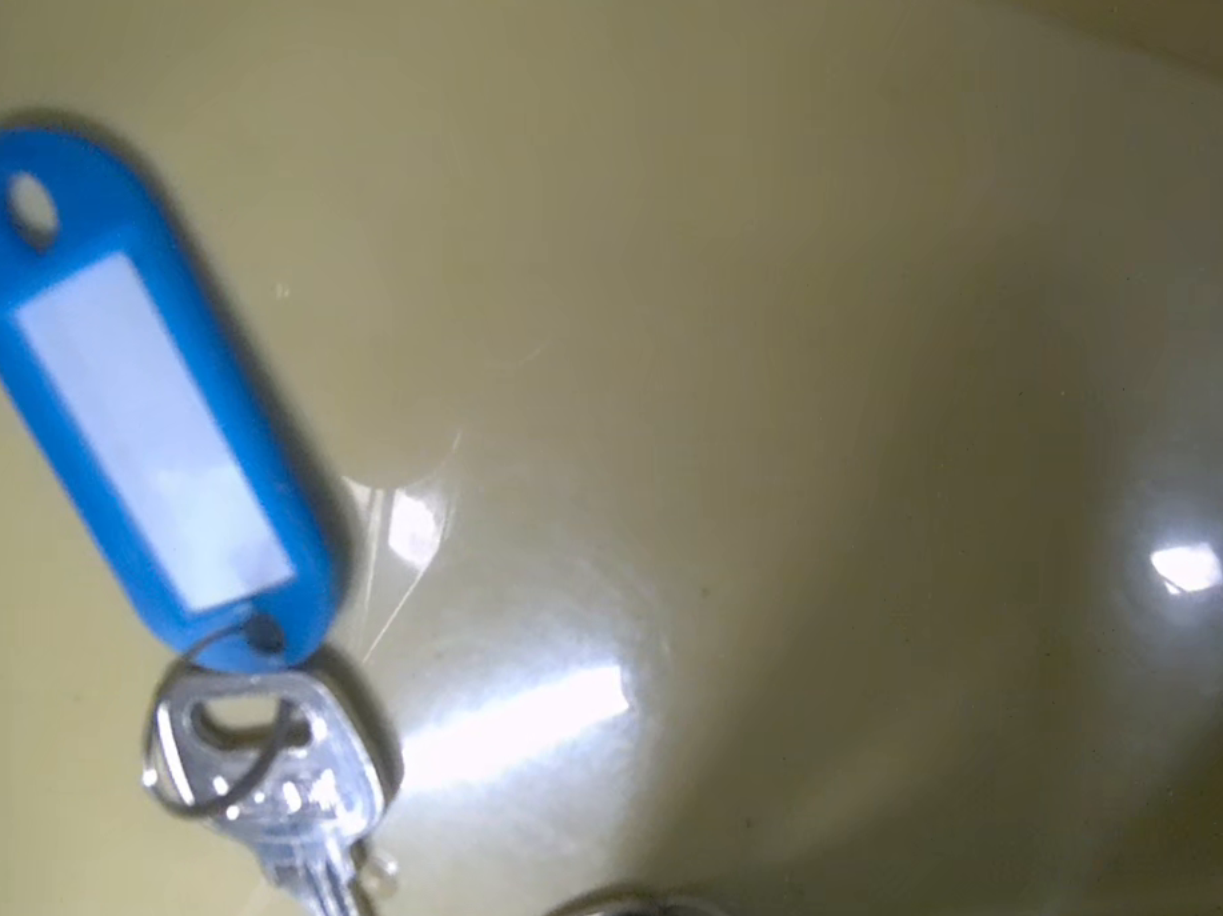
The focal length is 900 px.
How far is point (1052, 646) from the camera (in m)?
0.08
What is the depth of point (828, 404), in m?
0.08
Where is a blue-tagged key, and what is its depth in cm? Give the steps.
Position in the image: (126, 371)
Edges: (44, 453), (238, 345)
Apparent span = sqrt((238 - 44)^2 + (453 - 345)^2) = 222 px
Real span ≈ 2.1 cm
Depth = focal length * real span / apparent span = 900 * 2.1 / 222 = 8.5 cm
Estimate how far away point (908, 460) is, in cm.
7.7
